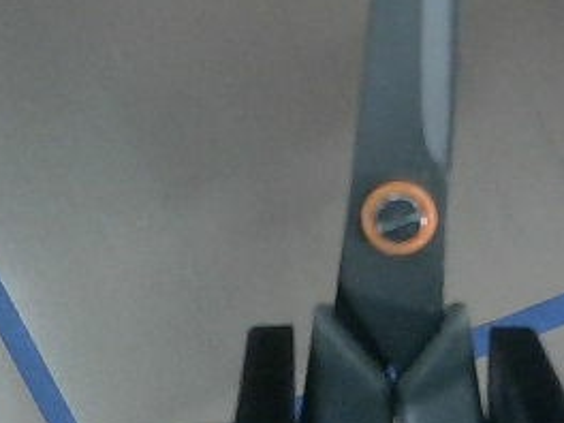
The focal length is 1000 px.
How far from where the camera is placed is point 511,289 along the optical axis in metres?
0.319

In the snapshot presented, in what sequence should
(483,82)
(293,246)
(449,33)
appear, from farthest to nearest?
(293,246)
(483,82)
(449,33)

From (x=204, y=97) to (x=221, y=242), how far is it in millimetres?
48

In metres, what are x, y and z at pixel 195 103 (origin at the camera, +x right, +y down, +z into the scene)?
(-0.027, -0.034, 0.316)

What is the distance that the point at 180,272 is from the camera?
332mm

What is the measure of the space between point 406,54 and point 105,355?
0.229 metres

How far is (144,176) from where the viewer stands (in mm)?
325

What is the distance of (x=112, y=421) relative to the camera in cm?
35.0

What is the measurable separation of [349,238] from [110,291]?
0.205m

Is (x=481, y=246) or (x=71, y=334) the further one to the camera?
(x=71, y=334)

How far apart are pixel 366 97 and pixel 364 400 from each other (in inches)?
1.67

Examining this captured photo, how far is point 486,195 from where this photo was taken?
312mm

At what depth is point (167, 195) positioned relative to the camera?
32.5cm

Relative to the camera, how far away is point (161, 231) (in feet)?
1.079

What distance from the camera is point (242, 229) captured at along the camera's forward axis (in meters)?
0.325

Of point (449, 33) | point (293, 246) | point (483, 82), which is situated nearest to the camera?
point (449, 33)

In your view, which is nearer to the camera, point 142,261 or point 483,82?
point 483,82

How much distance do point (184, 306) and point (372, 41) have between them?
0.206 meters

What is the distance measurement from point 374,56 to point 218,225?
7.43 inches

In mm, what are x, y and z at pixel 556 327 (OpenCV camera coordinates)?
(88, 37, 321)

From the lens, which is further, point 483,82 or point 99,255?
point 99,255

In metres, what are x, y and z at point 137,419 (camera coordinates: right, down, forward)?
(-0.049, 0.071, 0.348)

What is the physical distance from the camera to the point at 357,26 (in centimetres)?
30.3
